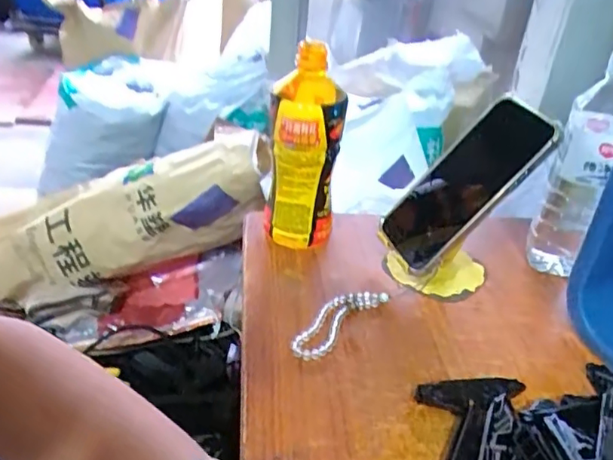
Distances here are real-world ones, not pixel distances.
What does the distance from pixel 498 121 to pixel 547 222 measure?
11.3cm

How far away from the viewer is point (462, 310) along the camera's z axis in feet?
1.623

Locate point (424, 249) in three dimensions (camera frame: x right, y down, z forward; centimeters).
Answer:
(13.5, 2.3, 63.4)

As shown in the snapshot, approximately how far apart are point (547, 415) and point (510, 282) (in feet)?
0.622

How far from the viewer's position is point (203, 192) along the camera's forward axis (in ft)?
2.474

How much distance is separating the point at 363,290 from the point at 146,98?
100.5 cm

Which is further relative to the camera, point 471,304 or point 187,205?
point 187,205

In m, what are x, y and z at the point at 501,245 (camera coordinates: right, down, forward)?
(0.212, 0.017, 0.601)

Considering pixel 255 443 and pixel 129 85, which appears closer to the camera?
pixel 255 443

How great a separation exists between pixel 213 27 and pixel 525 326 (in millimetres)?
2223

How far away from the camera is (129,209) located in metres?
0.808

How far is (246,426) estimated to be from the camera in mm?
374

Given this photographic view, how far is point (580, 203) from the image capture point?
51.2 cm

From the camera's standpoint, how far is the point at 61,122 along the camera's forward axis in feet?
4.413

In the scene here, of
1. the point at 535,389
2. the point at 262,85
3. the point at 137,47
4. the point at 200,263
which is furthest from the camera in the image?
the point at 137,47

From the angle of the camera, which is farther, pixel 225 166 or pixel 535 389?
pixel 225 166

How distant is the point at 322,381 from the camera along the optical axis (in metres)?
0.411

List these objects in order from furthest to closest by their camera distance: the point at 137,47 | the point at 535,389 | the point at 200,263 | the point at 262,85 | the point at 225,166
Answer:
the point at 137,47, the point at 262,85, the point at 200,263, the point at 225,166, the point at 535,389

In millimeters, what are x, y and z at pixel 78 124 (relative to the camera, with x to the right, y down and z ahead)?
(-552, -254, 1335)

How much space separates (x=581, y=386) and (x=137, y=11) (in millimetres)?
1445

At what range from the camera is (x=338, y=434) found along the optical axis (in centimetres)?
37.2

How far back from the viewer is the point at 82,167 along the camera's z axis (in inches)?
53.10

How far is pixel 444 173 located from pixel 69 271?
1.881 ft
